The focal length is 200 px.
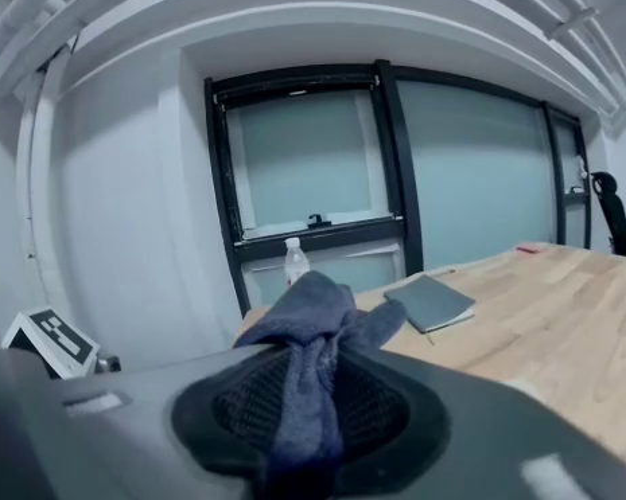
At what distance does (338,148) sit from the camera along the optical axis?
0.98 m

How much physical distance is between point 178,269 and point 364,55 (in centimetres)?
132.1

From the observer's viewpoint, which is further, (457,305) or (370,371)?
(457,305)

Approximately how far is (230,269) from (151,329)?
0.45m

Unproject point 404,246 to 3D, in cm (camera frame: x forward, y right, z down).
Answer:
(103.3, 49.0, -1.6)

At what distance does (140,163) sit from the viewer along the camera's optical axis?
603mm

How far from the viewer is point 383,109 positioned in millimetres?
902

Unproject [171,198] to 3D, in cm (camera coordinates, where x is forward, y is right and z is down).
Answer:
(62.8, -50.4, -18.1)

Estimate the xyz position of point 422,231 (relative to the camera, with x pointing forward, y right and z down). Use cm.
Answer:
(105.6, 61.1, -9.9)

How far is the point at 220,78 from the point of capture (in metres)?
0.80

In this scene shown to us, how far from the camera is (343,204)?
103.6 centimetres

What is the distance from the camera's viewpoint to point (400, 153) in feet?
2.96

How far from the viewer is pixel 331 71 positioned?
0.84 metres

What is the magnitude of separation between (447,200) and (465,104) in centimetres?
71.1

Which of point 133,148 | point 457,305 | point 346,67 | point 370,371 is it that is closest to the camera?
point 370,371

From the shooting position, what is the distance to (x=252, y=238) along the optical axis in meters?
0.98

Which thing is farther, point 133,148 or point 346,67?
point 346,67

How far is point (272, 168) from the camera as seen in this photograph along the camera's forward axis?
38.44 inches

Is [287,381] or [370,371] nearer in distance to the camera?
[370,371]

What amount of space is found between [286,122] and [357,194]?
52.7cm

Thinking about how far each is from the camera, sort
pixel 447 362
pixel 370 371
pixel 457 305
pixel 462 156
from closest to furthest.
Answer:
pixel 370 371 → pixel 447 362 → pixel 457 305 → pixel 462 156

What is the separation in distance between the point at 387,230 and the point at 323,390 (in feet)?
3.26

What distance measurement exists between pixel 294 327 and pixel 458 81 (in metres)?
1.69
